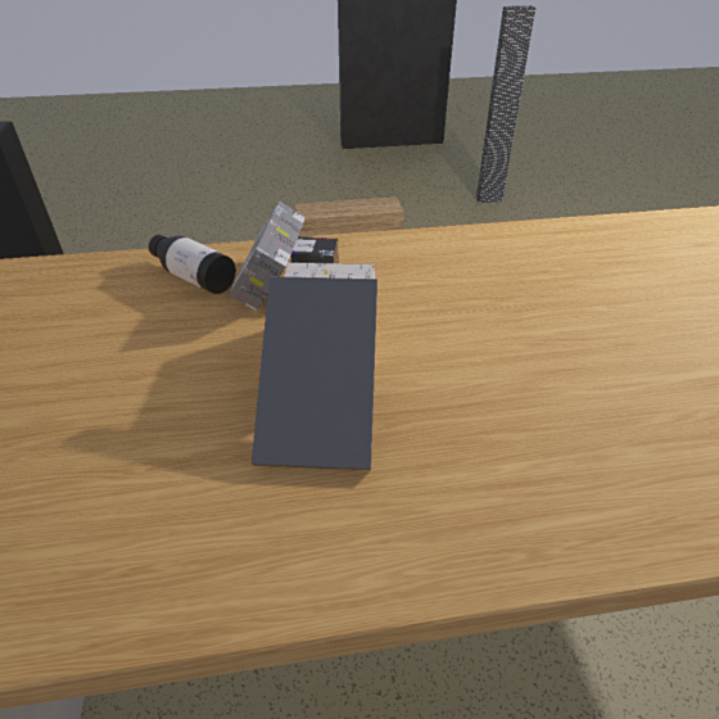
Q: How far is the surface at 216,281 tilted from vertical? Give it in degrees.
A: 0
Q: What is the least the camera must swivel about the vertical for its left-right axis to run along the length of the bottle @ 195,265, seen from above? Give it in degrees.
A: 37
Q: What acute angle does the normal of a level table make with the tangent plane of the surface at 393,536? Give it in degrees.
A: 90
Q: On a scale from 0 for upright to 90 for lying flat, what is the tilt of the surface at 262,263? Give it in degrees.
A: 0
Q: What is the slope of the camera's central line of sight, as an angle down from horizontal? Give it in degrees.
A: 41
